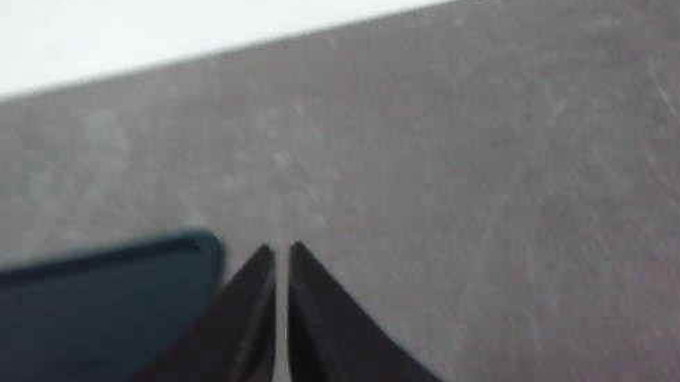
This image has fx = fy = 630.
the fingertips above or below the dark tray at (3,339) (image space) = above
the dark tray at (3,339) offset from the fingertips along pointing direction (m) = 0.198
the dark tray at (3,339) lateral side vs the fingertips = left
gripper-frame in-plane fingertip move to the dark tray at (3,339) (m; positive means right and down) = -0.164, 0.189
